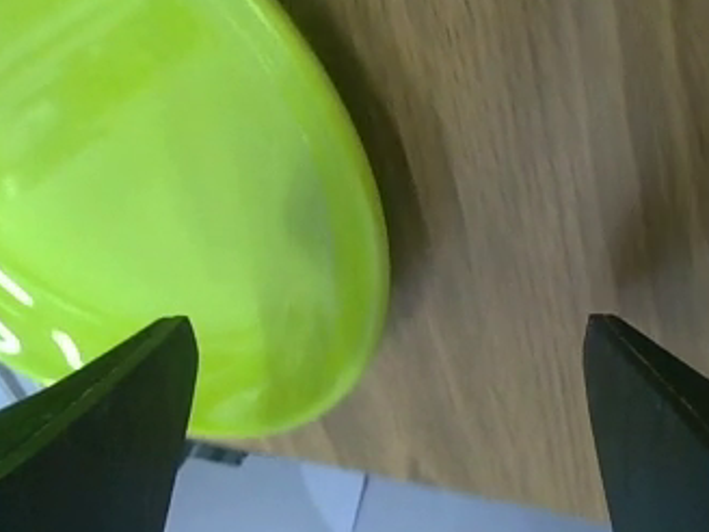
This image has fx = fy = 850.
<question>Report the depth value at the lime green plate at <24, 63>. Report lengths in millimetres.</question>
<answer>171 mm</answer>
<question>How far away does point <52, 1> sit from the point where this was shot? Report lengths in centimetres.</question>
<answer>15.7 cm</answer>
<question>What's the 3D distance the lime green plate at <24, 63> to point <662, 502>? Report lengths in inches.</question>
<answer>5.6 in</answer>
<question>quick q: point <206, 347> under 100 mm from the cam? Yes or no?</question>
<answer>No</answer>
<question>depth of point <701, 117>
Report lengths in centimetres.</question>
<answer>12.8 cm</answer>
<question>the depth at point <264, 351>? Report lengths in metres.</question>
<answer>0.202 m</answer>
